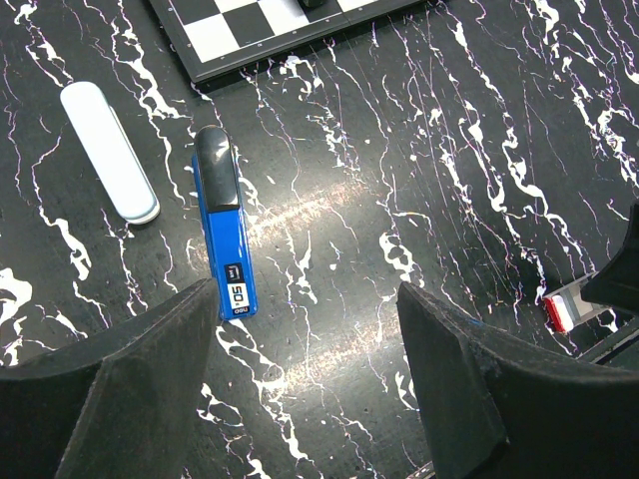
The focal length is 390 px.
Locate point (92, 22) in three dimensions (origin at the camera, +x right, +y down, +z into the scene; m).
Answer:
(-0.190, -0.191, 0.334)

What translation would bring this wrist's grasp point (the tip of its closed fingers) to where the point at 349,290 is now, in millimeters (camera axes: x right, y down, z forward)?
(36, 25, 203)

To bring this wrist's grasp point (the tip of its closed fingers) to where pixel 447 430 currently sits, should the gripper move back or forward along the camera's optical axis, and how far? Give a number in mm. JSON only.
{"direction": "back", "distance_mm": 55}

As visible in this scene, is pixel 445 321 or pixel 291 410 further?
pixel 291 410

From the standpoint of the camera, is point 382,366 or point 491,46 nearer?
point 382,366

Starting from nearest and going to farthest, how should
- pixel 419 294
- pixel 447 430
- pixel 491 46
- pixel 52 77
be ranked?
pixel 447 430, pixel 419 294, pixel 52 77, pixel 491 46

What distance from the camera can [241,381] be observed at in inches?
12.65

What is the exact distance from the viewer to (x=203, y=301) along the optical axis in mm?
127

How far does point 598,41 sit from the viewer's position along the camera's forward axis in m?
0.460

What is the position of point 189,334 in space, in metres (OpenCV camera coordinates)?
(-0.036, 0.027, 0.113)

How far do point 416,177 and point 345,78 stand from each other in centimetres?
11.9

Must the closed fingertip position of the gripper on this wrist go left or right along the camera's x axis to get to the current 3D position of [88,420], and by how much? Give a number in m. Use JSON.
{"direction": "left", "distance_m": 0.034}

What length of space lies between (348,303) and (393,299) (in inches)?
1.71

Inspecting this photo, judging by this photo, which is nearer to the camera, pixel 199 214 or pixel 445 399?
pixel 445 399

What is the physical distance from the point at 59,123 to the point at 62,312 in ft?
0.506

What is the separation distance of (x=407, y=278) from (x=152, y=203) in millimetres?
231

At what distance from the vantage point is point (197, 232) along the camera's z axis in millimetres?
330

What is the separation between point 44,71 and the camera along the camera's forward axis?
0.320m

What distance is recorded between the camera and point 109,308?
0.307 metres

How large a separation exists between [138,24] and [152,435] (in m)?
0.368

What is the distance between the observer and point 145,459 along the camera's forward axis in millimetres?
85

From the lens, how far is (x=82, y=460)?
0.065 metres

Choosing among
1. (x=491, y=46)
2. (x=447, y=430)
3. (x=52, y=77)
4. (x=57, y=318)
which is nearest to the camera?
(x=447, y=430)

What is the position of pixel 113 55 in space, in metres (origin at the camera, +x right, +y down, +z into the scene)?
(-0.172, -0.162, 0.334)

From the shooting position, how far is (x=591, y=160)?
17.08 inches

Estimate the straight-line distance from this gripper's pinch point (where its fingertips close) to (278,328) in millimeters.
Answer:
195

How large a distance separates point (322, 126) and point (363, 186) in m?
0.068
